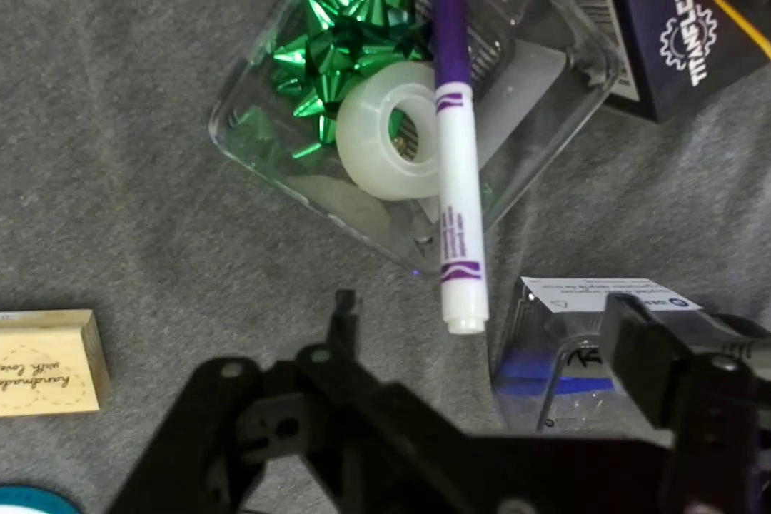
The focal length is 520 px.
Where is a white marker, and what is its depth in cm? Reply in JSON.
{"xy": [459, 192], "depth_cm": 18.5}
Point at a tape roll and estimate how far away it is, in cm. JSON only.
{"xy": [363, 146], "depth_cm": 20.8}
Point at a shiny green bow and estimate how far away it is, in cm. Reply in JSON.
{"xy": [328, 68], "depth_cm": 20.9}
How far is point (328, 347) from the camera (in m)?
0.119
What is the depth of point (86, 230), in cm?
25.0
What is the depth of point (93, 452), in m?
0.308
